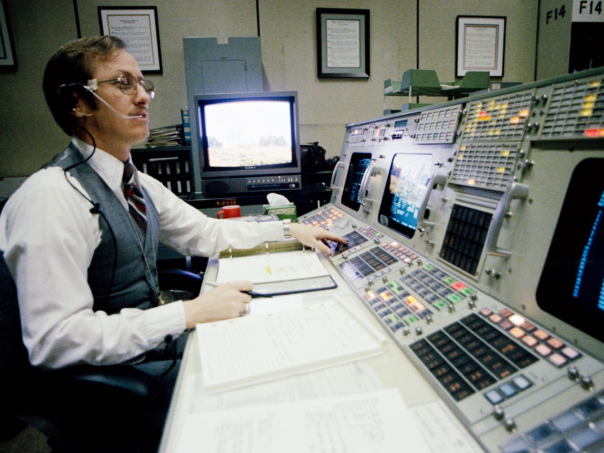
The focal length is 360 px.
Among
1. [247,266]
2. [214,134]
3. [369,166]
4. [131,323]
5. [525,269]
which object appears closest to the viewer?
[525,269]

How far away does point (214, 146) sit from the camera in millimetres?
2075

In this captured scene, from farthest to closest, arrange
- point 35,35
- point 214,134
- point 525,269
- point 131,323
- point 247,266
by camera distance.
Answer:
point 35,35 → point 214,134 → point 247,266 → point 131,323 → point 525,269

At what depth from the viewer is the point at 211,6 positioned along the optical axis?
2.68 meters

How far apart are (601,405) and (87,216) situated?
3.47ft

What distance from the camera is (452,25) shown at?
9.55 ft

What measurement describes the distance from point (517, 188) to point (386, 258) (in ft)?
1.42

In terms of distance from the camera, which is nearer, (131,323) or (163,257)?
(131,323)

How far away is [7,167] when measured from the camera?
277 centimetres

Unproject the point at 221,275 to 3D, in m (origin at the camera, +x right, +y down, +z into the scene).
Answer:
(-0.25, 0.16, 1.15)

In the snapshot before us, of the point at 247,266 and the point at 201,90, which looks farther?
the point at 201,90

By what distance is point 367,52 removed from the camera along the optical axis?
9.33ft

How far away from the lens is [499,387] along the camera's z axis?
52 centimetres

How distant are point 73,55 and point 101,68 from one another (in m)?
0.07

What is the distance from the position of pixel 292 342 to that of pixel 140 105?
0.85 metres

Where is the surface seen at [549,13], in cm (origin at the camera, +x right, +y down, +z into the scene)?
(201, -173, 287)

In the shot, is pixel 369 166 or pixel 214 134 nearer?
pixel 369 166

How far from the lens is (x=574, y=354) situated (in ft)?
1.72

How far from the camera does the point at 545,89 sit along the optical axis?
70 cm

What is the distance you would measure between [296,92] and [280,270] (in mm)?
1229

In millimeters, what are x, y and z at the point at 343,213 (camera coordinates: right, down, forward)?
(193, -60, 1645)

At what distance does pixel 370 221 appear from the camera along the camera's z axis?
138 cm

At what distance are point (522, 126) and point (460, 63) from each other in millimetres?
2658
